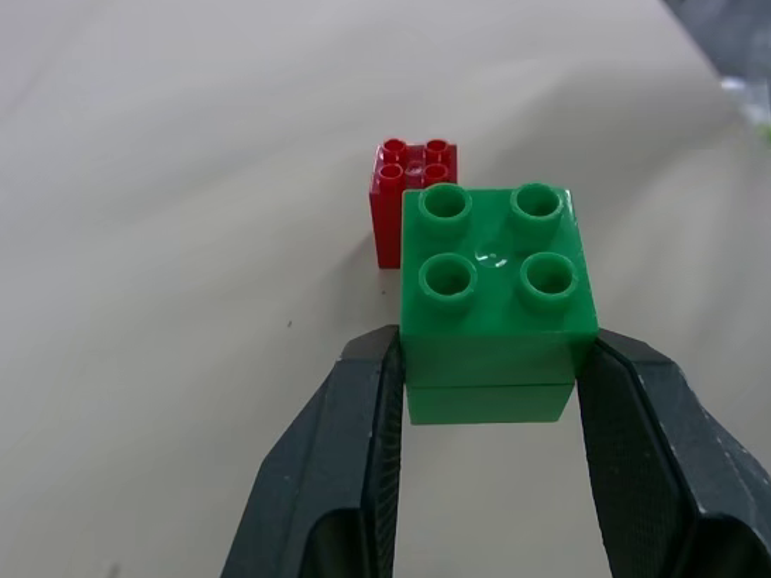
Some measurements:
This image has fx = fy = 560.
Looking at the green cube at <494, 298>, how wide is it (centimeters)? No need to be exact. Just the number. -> 3
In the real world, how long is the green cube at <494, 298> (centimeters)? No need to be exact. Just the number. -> 5
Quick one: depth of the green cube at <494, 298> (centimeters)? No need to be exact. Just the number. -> 9
